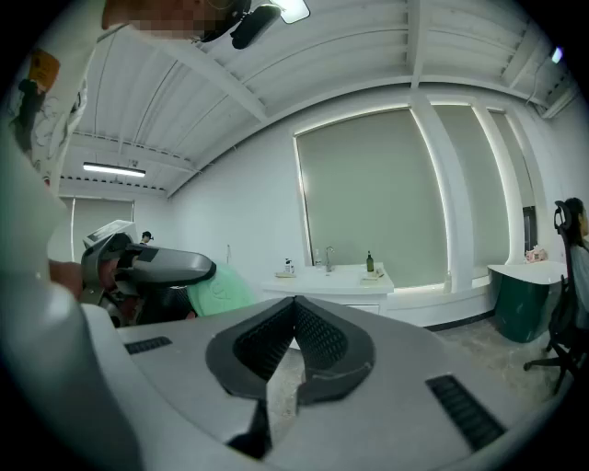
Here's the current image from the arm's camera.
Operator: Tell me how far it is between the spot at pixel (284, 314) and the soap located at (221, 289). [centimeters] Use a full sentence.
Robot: The vector from the spot at pixel (284, 314) to the soap located at (221, 289) has a length of 6.9cm.
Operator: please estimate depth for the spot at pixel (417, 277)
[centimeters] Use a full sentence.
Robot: Measured from the camera, the spot at pixel (417, 277) is 115.4cm away.
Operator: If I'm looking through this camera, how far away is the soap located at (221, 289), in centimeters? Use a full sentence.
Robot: Relative to the camera, the soap located at (221, 289) sits at a depth of 11.8cm.
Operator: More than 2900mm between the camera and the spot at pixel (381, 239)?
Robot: No
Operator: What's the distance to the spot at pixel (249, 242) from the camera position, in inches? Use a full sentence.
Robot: The depth of the spot at pixel (249, 242) is 74.2in.
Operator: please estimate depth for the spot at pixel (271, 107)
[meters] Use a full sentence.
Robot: In this image, the depth of the spot at pixel (271, 107) is roughly 1.461m.
